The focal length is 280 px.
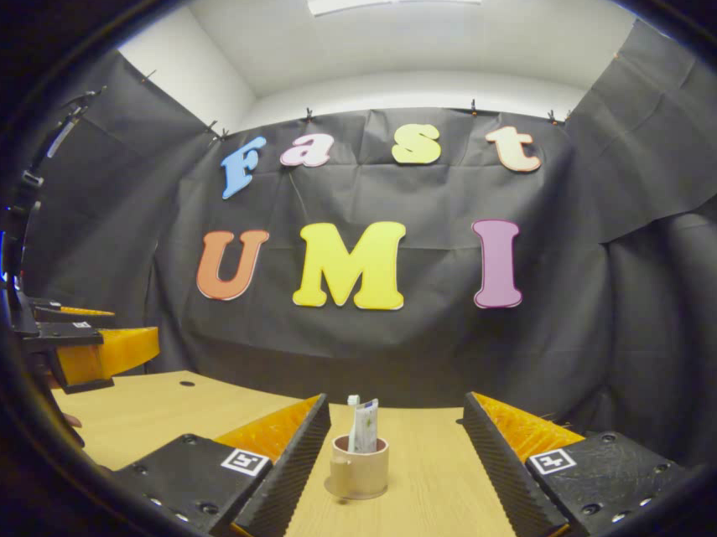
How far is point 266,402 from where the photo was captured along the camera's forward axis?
67.9 centimetres

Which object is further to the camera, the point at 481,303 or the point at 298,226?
the point at 298,226

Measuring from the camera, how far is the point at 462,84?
55.63 inches

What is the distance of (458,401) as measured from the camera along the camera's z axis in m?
0.648

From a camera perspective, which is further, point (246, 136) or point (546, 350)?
point (246, 136)

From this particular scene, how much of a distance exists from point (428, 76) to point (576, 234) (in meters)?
1.803

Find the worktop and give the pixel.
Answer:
[439, 487]

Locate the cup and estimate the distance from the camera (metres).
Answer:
(357, 468), 0.254 metres

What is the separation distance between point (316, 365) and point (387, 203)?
25.38 inches

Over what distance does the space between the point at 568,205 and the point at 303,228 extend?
0.967 meters

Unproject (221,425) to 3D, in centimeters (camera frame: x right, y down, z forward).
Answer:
(-34.3, 40.5, 46.7)

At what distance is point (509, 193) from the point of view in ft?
2.592

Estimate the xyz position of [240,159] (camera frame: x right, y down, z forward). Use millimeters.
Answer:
(-639, -641, 1202)

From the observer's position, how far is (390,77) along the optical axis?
5.181ft

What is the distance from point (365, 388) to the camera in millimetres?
716

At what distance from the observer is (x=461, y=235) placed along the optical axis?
0.772 metres

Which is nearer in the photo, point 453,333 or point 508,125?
point 453,333

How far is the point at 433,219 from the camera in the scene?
82.5 centimetres

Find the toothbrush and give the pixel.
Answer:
[354, 400]

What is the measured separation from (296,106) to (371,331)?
194.5 cm
